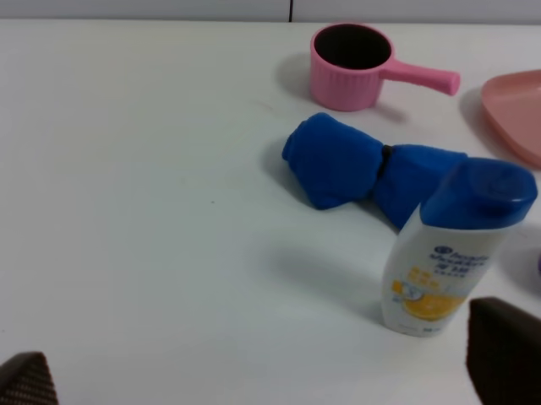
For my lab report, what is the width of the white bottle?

About 5.5 centimeters.

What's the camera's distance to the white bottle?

31.7 centimeters, roughly.

